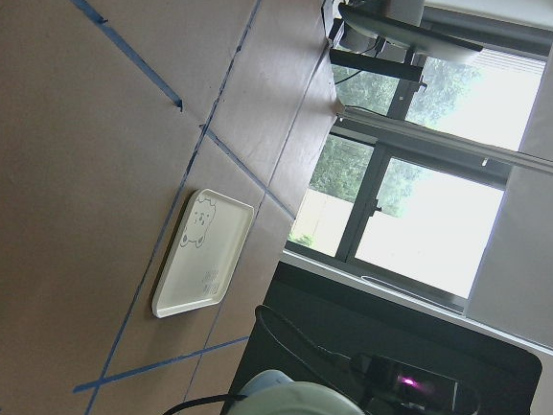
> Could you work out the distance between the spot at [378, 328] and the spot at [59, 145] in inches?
72.6 inches
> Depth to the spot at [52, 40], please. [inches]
14.5 inches
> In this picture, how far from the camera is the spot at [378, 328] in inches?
79.7 inches
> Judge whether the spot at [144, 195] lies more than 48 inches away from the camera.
nope
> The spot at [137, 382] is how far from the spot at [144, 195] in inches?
14.1 inches
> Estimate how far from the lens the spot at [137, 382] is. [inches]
29.1 inches
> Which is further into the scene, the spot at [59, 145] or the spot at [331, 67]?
the spot at [331, 67]
